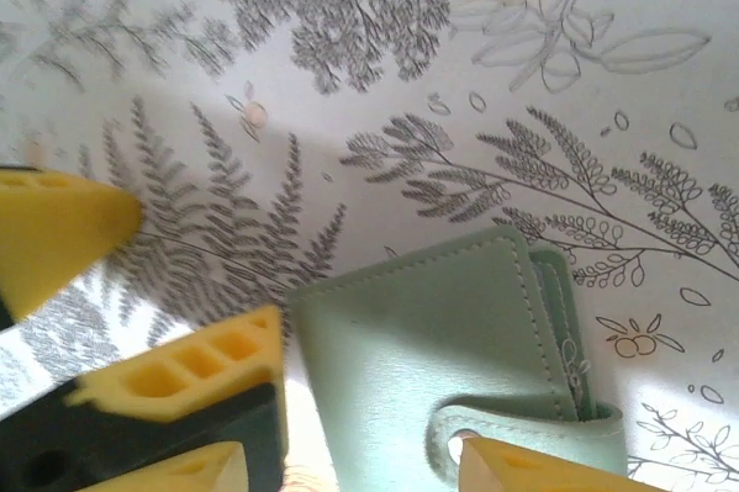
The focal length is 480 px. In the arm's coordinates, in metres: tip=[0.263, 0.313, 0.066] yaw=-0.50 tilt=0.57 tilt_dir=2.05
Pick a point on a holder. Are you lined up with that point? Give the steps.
Holder: at (425, 377)
Spot straight below the gripper: (417, 398)
Gap right in the image ≈ 0.002 m
Gap up in the image ≈ 0.006 m
Image right, in the arm's axes = (cos(yaw), sin(yaw)) = (cos(-0.50), sin(-0.50)) = (0.878, -0.479)
Image up, in the arm's axes = (-sin(yaw), cos(yaw)) = (0.479, 0.878)
Move = gap right × image right + gap up × image up = 0.002 × (0.878, -0.479) + 0.006 × (0.479, 0.878) = (0.005, 0.004) m
Target = tip + move = (0.263, 0.313) + (0.005, 0.004) = (0.268, 0.317) m
Distance to move = √(0.005² + 0.004²) = 0.006 m
Lined up (within 0.02 m)? 0.006 < 0.02, so yes
